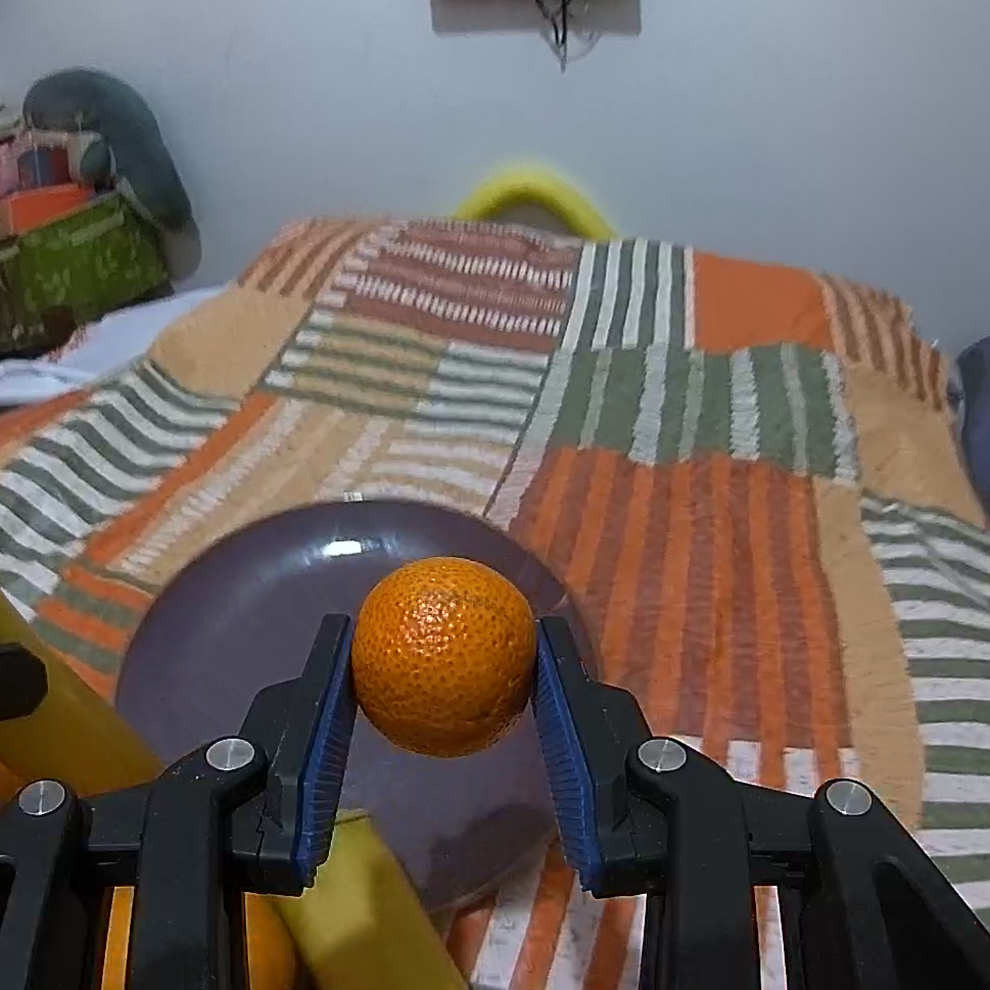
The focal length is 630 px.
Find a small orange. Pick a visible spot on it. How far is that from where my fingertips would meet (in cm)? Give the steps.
Where the fingertips would meet: at (444, 657), depth ~ 12.9 cm
Small orange: at (442, 652), depth ~ 9.9 cm
Forward = object depth - fingertip depth = 9.9 - 12.9 = -3.0 cm
Right of the fingertips ~ 0.0 cm
Down from the fingertips ~ -1.0 cm
Straight-line distance = sqrt(forward**2 + right**2 + down**2) = sqrt((-3.0)**2 + 0.0**2 + (-1.0)**2) = 3.2 cm
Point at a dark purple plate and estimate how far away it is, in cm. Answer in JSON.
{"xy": [232, 628], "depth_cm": 26.3}
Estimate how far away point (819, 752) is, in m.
0.198
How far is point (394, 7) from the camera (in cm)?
103.0
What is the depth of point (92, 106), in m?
1.181
